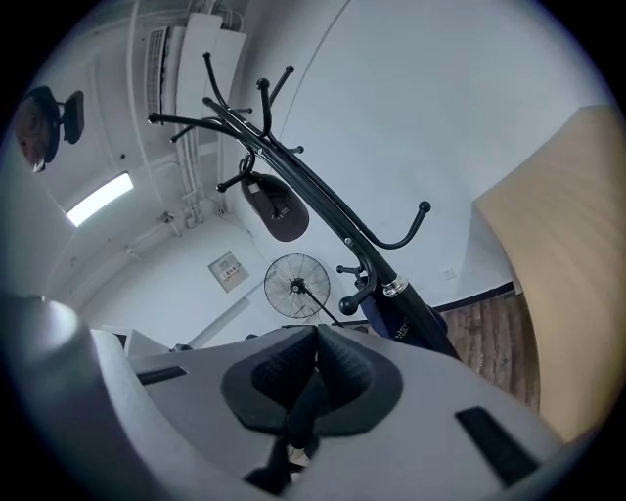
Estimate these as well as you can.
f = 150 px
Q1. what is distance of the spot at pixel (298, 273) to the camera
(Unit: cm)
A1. That's 203.7 centimeters.

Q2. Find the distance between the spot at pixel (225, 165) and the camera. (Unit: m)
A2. 2.057 meters from the camera.

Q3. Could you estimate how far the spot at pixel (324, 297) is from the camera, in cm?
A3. Close to 203.4 centimeters.

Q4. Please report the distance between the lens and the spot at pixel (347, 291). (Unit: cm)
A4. Roughly 189.3 centimeters from the viewpoint.

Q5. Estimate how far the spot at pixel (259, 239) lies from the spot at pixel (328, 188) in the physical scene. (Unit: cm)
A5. Around 262.7 centimeters, point to point.

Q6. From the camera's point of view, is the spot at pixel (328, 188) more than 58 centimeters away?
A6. No

